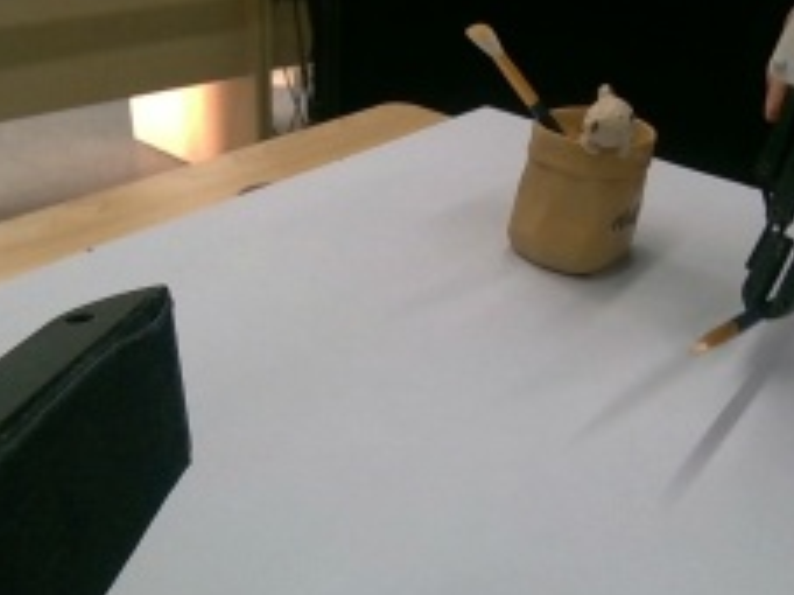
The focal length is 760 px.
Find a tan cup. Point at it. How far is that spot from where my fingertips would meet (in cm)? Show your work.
Where the fingertips would meet: at (543, 314), depth ≈ 11.2 cm
Tan cup: at (575, 208), depth ≈ 42.4 cm
Ahead = object depth − fingertip depth = 42.4 − 11.2 = 31.2 cm
Right of the fingertips ≈ 4.6 cm
Down from the fingertips ≈ -5.4 cm
Distance = √(ahead² + right² + down²) = √(31.2² + 4.6² + (-5.4)²) = 32.0 cm
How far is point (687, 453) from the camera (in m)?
0.322
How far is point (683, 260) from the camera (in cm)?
47.7
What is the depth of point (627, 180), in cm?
42.5
